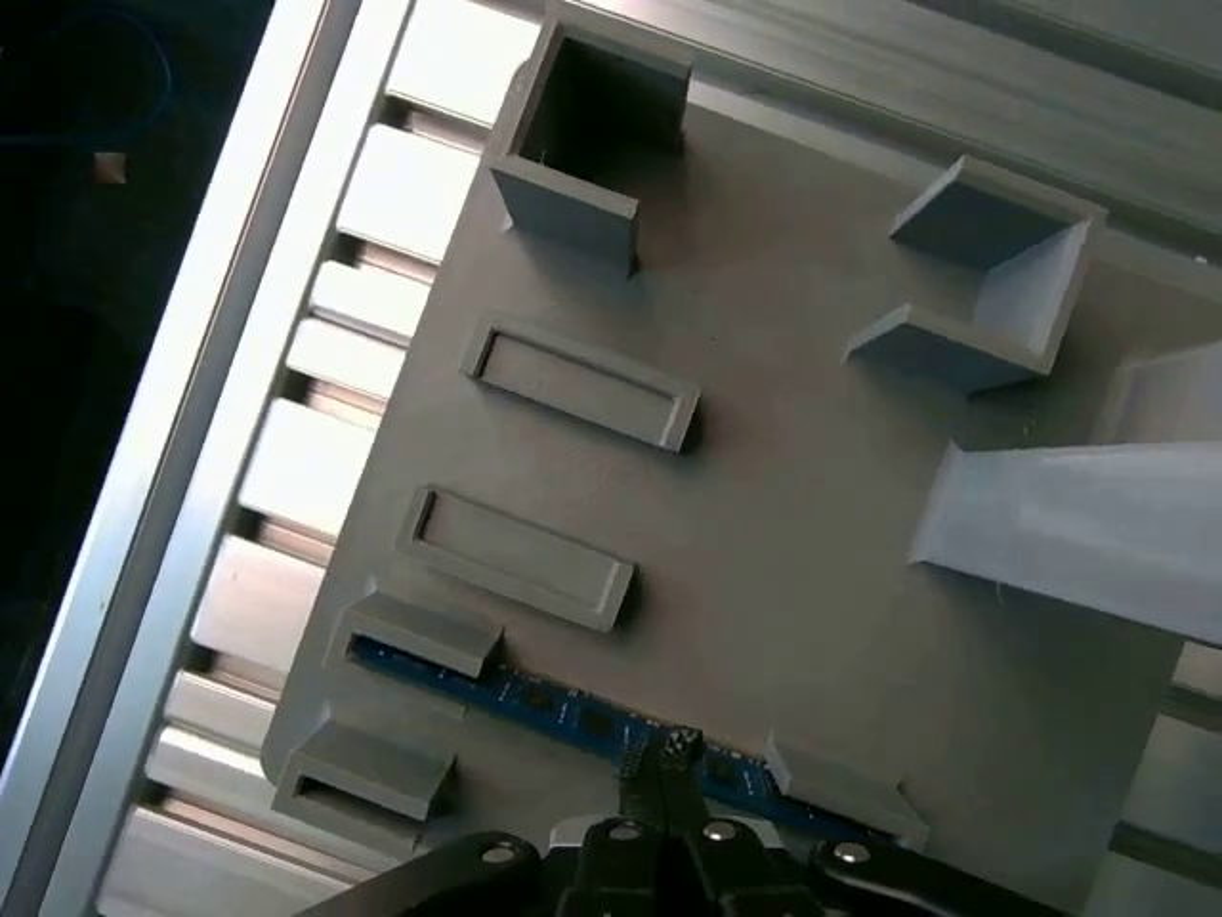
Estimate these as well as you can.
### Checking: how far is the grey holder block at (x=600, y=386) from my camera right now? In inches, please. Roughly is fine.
Approximately 7 inches.

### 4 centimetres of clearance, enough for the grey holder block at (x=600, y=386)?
Yes.

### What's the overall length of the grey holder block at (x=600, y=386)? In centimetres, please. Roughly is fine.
Approximately 6 centimetres.

